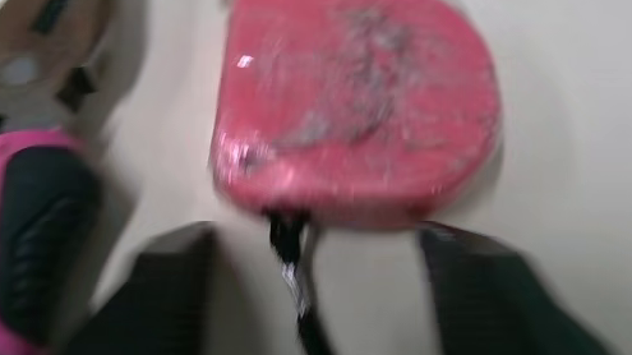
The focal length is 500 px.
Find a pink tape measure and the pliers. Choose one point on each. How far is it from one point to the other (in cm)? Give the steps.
Pink tape measure: at (355, 84), depth: about 10.4 cm
Pliers: at (4, 137), depth: about 9.1 cm
Difference in the image plane: about 6.8 cm
Depth difference = 10.4 - 9.1 = 1.3 cm
Distance = sqrt(difference in the image plane^2 + depth difference^2) = sqrt(6.8^2 + 1.3^2) = 6.9 cm
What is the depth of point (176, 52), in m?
0.124
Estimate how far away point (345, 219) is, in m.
0.099
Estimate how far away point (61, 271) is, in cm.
8.7
